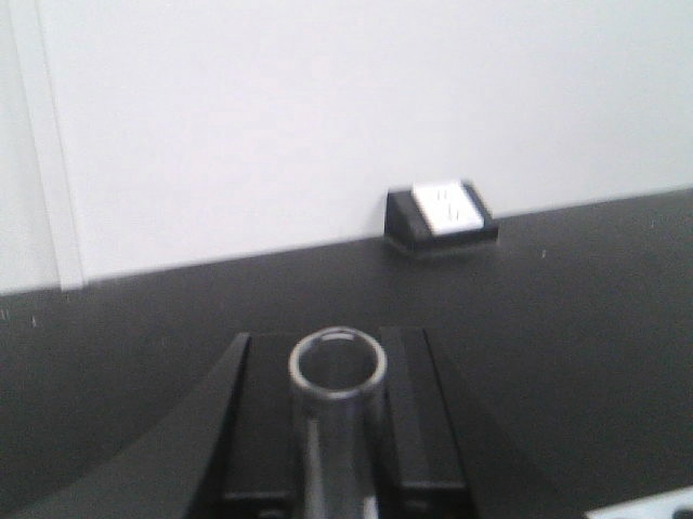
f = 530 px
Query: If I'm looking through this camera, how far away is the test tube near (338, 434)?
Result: 9.2 centimetres
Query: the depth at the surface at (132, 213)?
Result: 64.7 centimetres
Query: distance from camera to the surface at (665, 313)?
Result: 60.6 centimetres
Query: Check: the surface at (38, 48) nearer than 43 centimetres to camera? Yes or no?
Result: no
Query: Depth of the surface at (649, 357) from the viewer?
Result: 52.4 centimetres
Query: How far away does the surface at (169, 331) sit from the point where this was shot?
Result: 54.8 centimetres
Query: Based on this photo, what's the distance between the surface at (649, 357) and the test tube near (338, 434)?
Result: 53.5 centimetres
